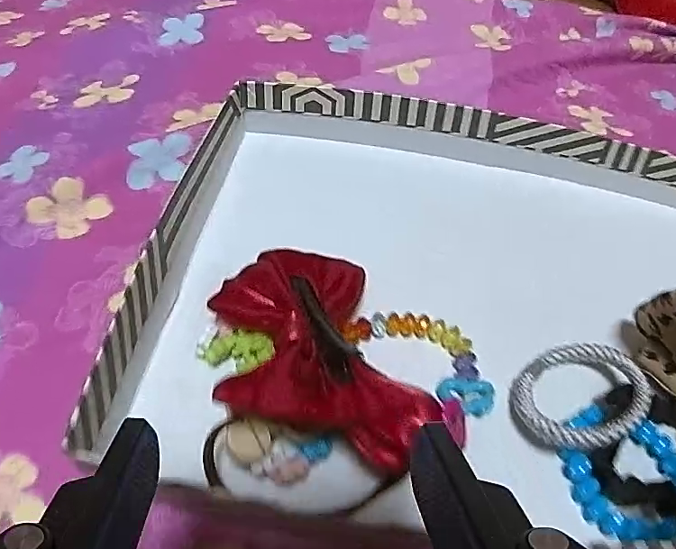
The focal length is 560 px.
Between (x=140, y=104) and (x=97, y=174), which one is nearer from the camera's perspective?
(x=97, y=174)

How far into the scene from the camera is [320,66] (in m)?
0.395

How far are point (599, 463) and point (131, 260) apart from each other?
228mm

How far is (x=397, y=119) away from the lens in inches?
12.05

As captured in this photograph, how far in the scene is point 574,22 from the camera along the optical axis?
1.643ft

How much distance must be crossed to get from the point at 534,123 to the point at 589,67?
19.9cm

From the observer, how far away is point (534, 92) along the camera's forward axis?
39.0 centimetres

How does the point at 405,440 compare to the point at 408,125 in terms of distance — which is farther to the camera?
the point at 408,125

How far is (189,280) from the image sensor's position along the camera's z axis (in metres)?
0.246

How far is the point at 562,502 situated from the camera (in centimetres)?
18.8

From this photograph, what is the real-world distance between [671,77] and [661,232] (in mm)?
279

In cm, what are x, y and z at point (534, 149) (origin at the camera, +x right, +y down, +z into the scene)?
(11.6, -7.3, 30.5)

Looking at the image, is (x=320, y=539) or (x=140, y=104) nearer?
(x=320, y=539)

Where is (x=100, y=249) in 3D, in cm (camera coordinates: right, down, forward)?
(-11.8, -1.4, 26.0)

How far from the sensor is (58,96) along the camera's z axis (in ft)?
1.181

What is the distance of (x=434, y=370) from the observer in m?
0.225

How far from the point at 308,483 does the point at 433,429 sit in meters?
0.092
